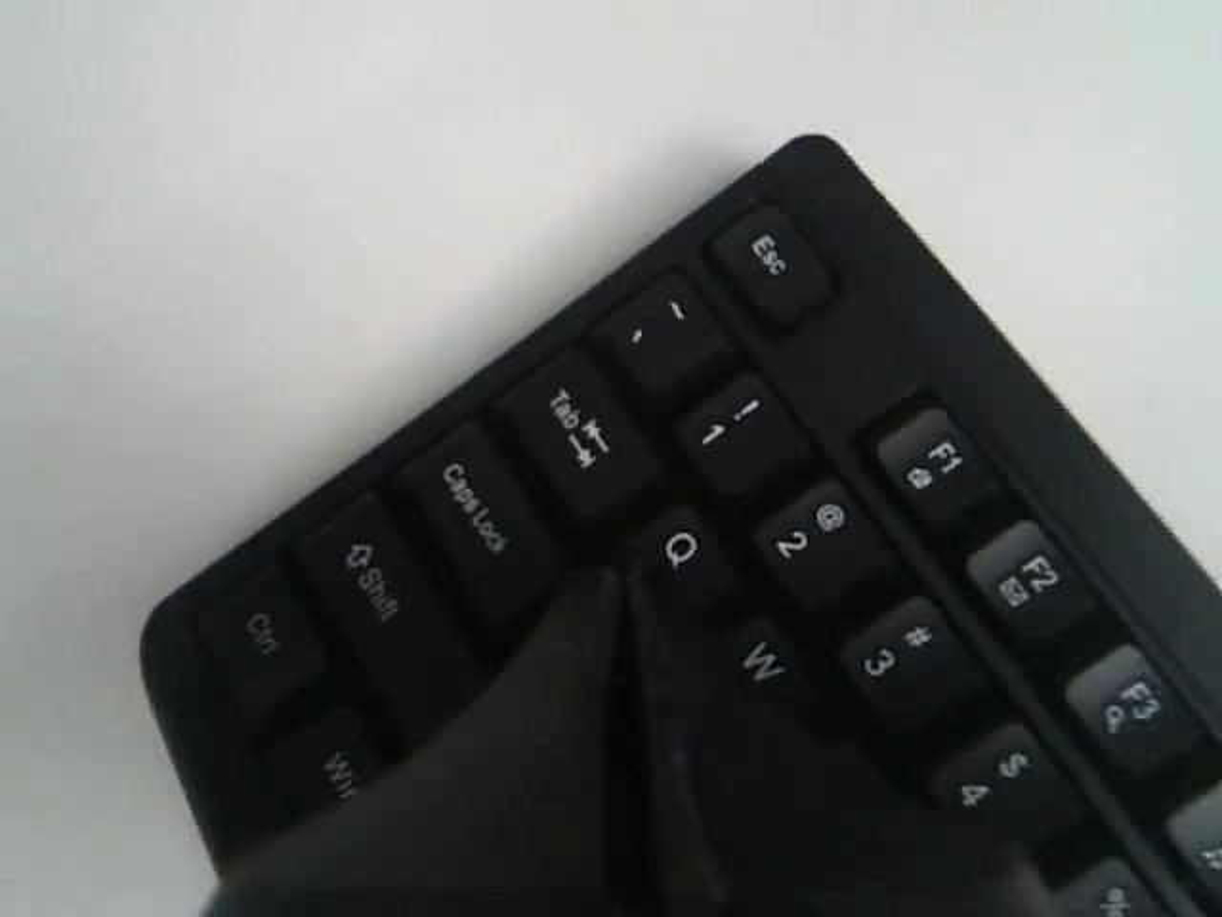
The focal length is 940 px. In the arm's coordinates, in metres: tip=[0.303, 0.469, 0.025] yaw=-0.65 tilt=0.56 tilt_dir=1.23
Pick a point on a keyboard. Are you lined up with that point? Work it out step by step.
Keyboard: pixel (898, 633)
Going straight down, the gripper lands at: (652, 664)
Error right in the image ≈ 0.035 m
Error up in the image ≈ 0.007 m
Image right, in the arm's axes = (cos(yaw), sin(yaw)) = (cos(-0.65), sin(-0.65)) = (0.796, -0.605)
Image up, in the arm's axes = (-sin(yaw), cos(yaw)) = (0.605, 0.796)
Move = error right × image right + error up × image up = 0.035 × (0.796, -0.605) + 0.007 × (0.605, 0.796) = (0.032, -0.016) m
Target = tip + move = (0.303, 0.469) + (0.032, -0.016) = (0.335, 0.453) m
Distance to move = √(0.032² + (-0.016)²) = 0.036 m
Lined up (within 0.02 m)? 0.036 ≥ 0.02, so no
